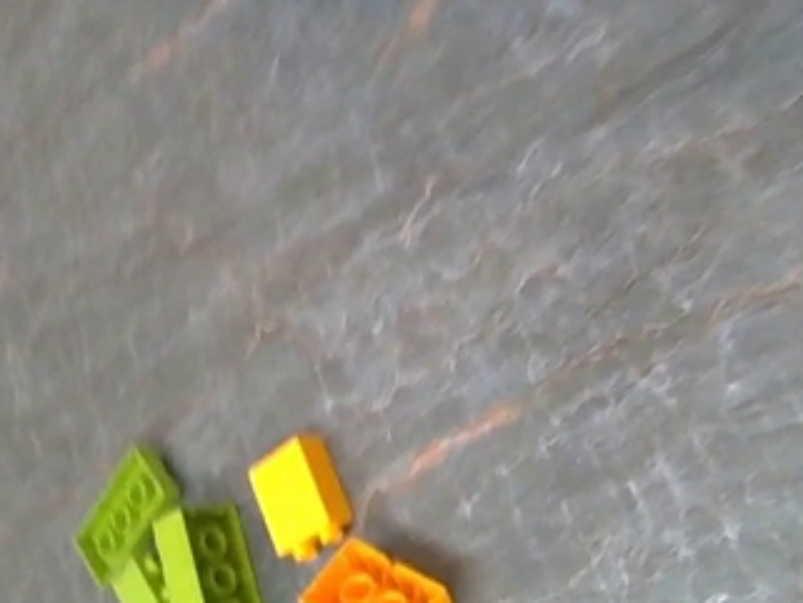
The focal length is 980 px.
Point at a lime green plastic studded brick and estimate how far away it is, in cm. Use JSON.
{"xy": [201, 549], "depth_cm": 41.0}
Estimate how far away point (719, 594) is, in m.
0.311
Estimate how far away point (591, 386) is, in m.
0.342
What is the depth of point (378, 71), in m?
0.410
